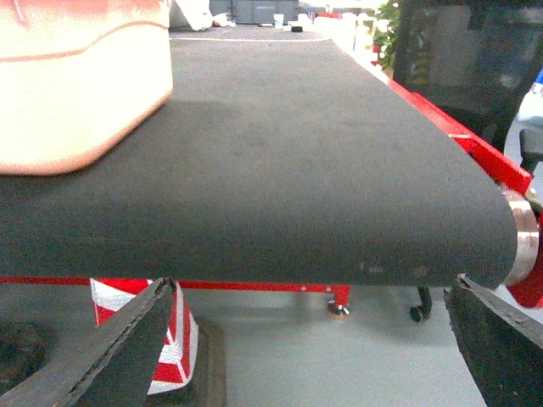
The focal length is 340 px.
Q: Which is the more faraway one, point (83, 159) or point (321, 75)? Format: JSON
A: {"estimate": "point (321, 75)"}
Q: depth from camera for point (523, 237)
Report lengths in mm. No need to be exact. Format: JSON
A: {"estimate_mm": 276}
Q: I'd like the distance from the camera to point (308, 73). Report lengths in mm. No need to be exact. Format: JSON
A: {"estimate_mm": 739}
